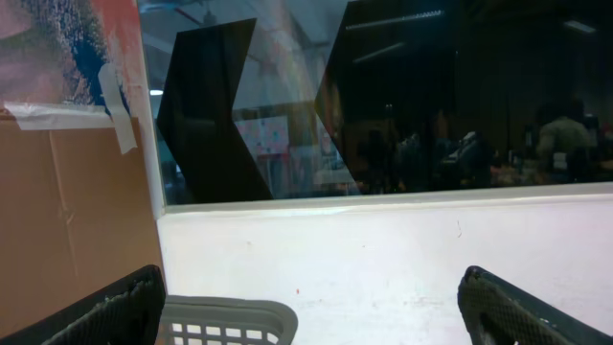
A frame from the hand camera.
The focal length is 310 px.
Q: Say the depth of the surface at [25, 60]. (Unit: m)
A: roughly 0.504 metres
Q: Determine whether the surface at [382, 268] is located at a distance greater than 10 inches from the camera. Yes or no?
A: yes
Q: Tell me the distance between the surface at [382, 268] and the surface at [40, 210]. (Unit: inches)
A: roughly 25.0 inches
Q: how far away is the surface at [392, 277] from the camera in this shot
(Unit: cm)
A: roughly 66.8 centimetres
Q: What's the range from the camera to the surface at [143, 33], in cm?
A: roughly 75.3 centimetres
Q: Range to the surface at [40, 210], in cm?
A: roughly 49.9 centimetres
